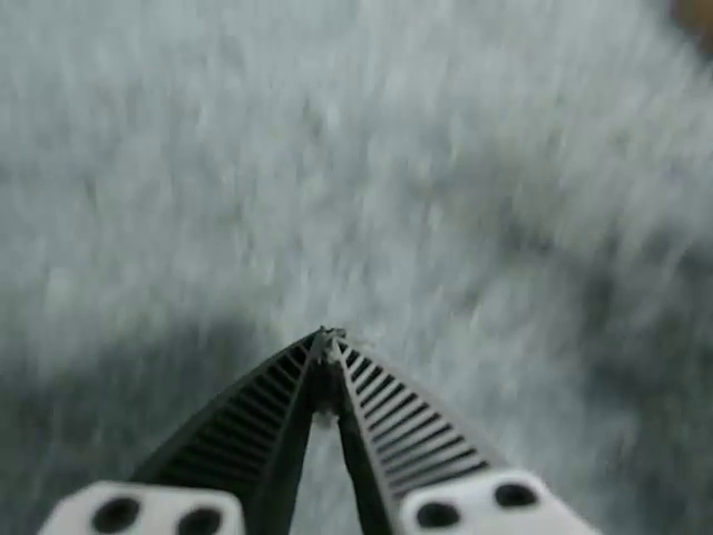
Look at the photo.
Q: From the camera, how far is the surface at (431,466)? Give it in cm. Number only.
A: 8.5
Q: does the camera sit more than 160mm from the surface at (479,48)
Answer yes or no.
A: Yes
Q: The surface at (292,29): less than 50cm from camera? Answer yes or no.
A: Yes
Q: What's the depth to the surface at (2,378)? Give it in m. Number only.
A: 0.152
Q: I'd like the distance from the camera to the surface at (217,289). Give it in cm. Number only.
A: 17.0
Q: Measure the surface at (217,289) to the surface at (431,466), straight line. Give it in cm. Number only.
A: 10.7
